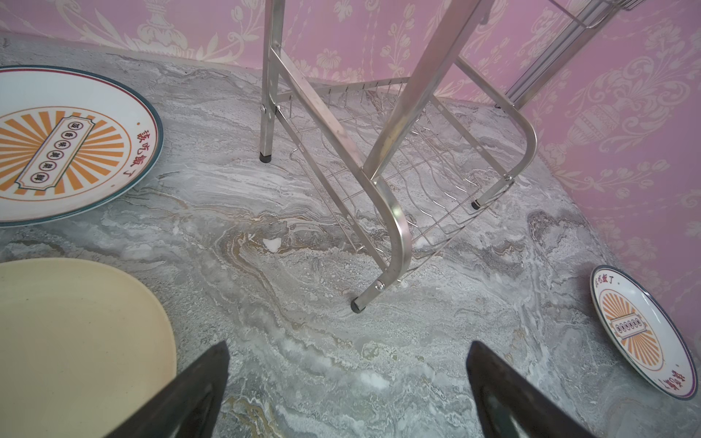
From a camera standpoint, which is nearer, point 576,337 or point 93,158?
point 93,158

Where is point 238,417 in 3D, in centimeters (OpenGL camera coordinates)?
(-9.3, -16.1, -20.9)

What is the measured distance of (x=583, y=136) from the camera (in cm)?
63.7

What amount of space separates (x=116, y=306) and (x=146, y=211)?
94mm

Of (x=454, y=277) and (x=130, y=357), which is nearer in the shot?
(x=130, y=357)

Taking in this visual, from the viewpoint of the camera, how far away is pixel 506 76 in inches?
27.62

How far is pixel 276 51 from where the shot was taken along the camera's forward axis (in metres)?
0.233

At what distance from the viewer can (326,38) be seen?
46.8 centimetres

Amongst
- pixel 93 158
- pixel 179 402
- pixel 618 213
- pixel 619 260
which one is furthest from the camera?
pixel 618 213

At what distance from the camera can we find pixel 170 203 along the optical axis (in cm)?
27.8

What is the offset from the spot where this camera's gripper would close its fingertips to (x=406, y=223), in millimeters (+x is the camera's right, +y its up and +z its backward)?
(44, 45, -90)

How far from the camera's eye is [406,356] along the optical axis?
28.3 cm

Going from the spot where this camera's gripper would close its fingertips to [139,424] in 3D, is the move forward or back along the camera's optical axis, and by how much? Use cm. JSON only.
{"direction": "back", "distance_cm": 3.7}

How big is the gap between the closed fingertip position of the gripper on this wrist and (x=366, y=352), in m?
0.198

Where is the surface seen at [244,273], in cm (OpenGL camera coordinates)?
(-11.2, -6.0, -26.8)

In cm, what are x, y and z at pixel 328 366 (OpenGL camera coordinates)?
(-2.0, -14.5, -25.1)

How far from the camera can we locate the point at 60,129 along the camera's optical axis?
0.889ft

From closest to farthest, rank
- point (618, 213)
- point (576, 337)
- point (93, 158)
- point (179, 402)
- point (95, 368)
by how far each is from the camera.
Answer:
1. point (179, 402)
2. point (95, 368)
3. point (93, 158)
4. point (576, 337)
5. point (618, 213)

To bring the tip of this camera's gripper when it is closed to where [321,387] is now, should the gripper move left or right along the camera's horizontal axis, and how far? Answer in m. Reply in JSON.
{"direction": "left", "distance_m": 0.026}

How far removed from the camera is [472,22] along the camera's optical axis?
0.354 ft

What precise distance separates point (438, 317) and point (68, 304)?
1.233 feet

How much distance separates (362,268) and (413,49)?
479mm

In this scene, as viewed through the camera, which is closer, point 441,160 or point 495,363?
point 495,363

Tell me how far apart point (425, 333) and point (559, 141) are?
704mm

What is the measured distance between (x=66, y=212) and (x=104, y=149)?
0.091 m

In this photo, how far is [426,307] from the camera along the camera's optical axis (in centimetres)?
32.3

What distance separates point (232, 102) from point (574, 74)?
83.4cm
